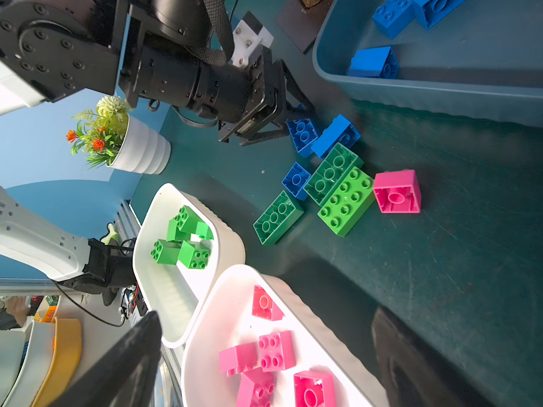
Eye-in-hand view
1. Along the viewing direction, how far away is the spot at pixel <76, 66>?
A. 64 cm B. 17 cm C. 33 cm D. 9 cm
B
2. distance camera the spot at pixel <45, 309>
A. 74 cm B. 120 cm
A
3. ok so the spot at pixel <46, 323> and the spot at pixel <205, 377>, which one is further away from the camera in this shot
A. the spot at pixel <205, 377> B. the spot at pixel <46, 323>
B
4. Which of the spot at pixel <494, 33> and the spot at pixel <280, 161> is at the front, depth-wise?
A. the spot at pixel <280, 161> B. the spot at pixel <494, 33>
B
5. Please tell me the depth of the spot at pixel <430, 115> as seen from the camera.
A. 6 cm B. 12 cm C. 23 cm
C
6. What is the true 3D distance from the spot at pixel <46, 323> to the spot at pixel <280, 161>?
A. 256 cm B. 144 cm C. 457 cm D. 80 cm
D
